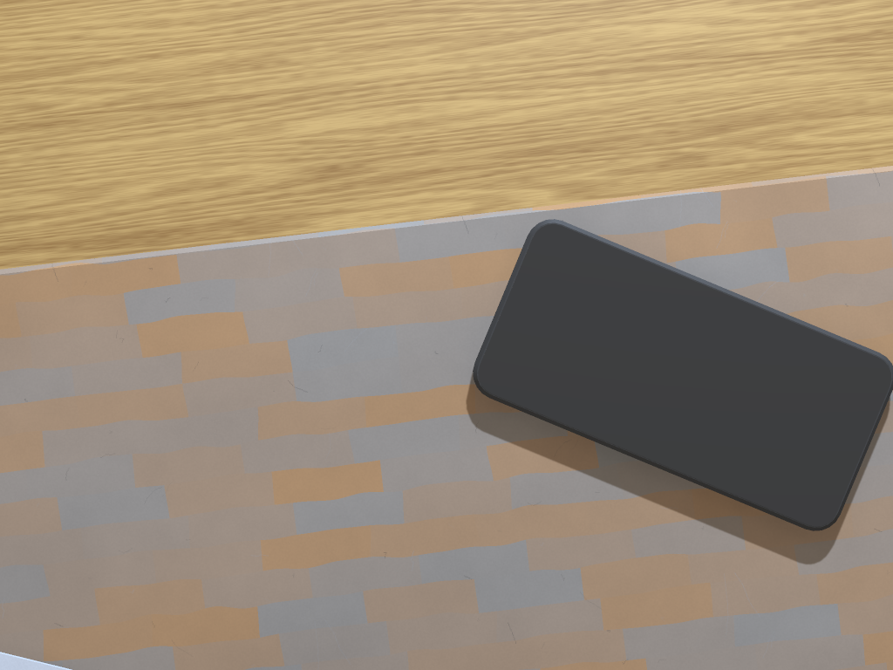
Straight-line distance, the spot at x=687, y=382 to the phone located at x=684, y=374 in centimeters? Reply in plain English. approx 0.3 cm
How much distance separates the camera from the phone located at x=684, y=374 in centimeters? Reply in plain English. 75.4 cm or so.
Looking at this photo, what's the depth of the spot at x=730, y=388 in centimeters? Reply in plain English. About 75.4 cm from the camera.
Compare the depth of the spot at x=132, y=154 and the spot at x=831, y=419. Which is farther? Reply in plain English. The more distant is the spot at x=132, y=154.
